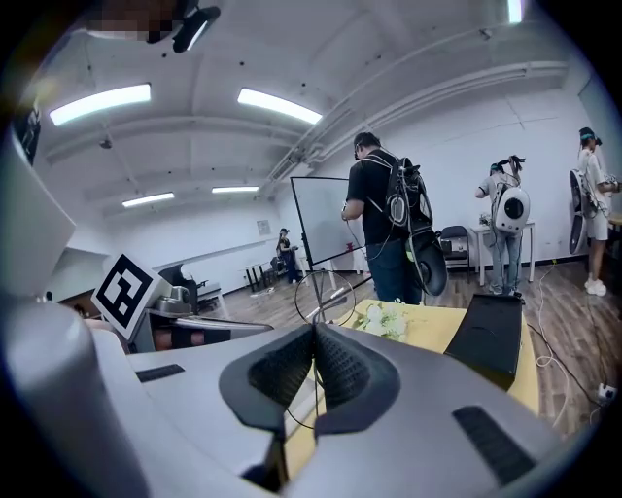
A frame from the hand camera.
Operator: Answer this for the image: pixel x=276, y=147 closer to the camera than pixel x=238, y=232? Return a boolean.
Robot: true
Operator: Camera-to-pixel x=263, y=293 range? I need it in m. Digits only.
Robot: 3.90
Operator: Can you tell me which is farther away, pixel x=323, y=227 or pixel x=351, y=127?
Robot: pixel x=351, y=127
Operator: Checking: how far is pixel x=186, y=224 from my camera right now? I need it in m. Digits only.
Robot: 3.63
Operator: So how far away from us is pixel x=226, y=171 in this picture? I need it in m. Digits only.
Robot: 3.38
